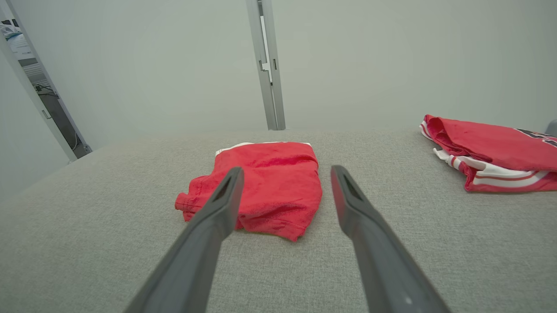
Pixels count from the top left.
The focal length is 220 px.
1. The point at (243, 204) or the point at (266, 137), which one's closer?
the point at (243, 204)
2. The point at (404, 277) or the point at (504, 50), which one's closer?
the point at (404, 277)
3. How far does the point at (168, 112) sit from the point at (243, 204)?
approximately 867 millimetres
